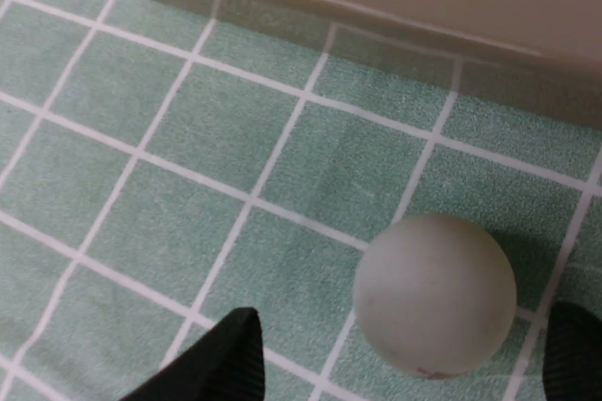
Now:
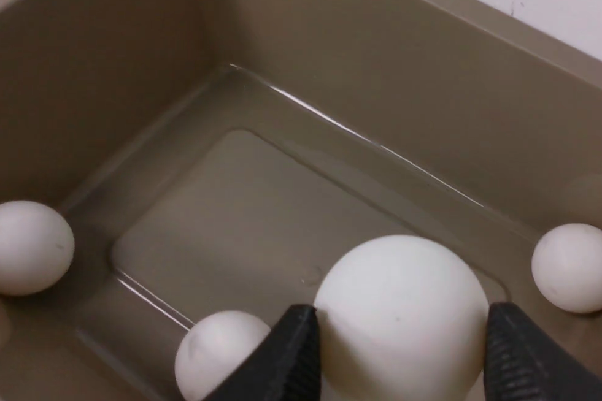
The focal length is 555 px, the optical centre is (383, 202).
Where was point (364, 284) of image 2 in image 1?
moved
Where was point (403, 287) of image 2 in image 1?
moved
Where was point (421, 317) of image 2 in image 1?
moved
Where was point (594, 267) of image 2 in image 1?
out of view
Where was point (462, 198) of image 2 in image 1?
out of view
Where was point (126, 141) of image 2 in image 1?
out of view
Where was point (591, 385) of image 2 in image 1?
on the gripper
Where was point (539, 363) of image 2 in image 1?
on the gripper
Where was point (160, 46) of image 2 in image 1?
out of view
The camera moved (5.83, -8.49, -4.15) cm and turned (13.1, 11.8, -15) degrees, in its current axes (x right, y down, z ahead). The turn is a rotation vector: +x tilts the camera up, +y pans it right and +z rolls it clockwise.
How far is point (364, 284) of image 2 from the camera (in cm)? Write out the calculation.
In image 1: it moved, so can't triangulate
Depth by eye ≈ 10.8 cm
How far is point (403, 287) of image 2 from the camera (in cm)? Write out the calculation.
In image 1: it moved, so can't triangulate
Depth by eye ≈ 10.7 cm
